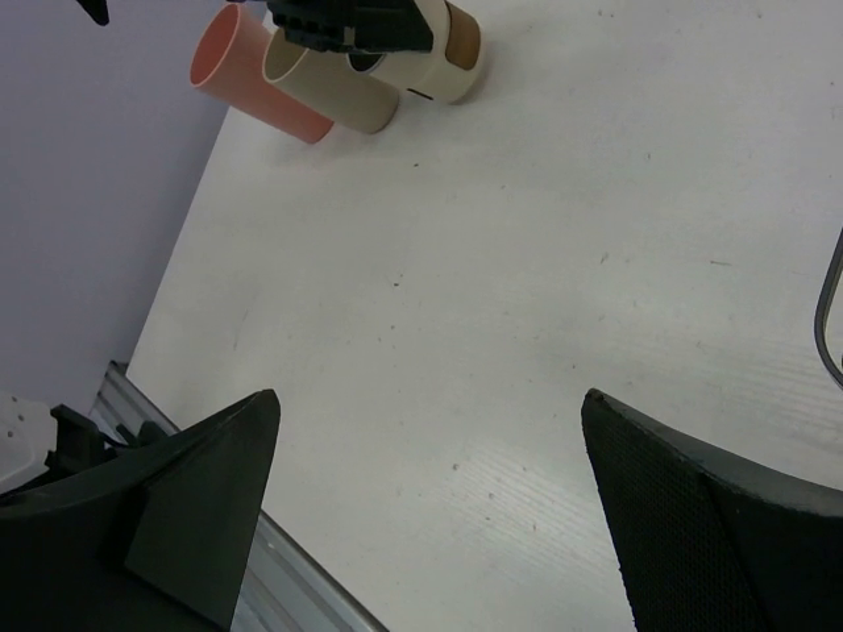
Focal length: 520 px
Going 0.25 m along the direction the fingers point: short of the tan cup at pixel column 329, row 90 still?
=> Yep
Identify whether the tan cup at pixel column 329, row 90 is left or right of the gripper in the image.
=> Left
